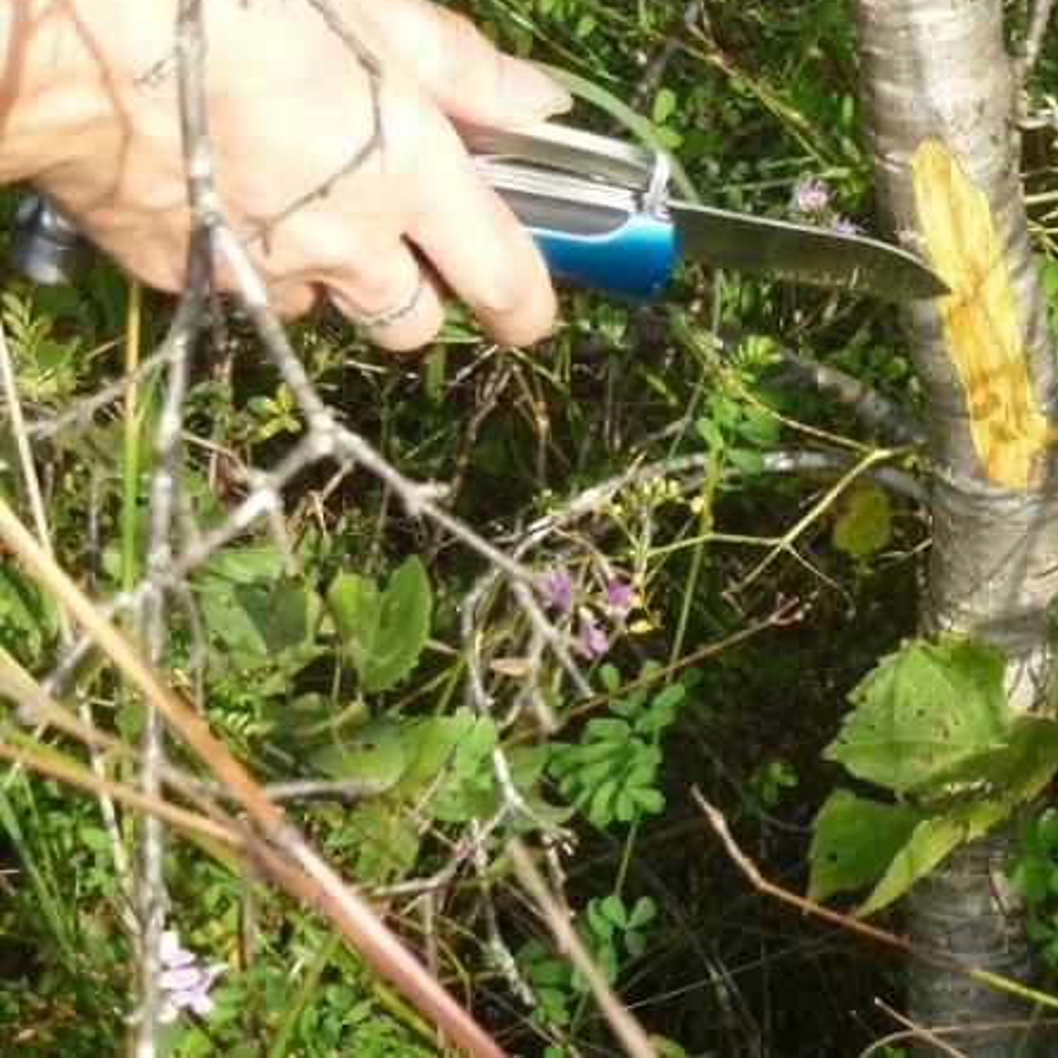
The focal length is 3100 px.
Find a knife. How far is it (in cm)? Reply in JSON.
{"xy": [657, 229], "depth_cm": 79.9}
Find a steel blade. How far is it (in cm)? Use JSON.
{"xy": [800, 253], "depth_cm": 83.5}
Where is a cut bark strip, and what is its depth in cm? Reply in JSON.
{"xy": [978, 317], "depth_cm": 85.8}
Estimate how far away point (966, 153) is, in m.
0.828
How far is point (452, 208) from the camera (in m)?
0.773
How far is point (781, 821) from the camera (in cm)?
103.4
